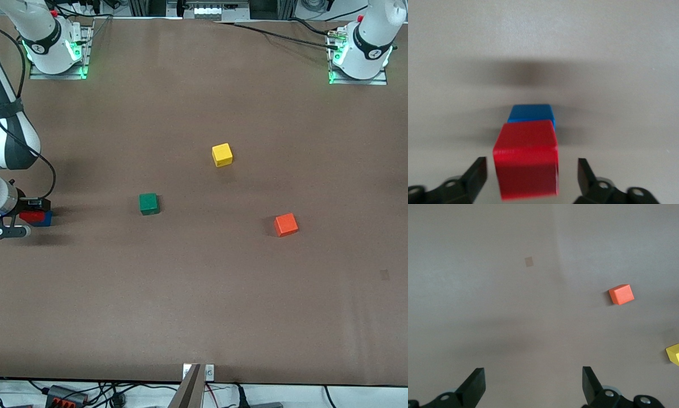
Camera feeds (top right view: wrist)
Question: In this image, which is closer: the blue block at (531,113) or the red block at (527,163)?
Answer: red block

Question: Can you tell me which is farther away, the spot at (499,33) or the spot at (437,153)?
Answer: spot at (437,153)

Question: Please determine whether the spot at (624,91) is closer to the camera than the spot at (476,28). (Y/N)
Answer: N.

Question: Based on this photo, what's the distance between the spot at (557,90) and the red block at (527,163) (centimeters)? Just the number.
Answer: 10.8

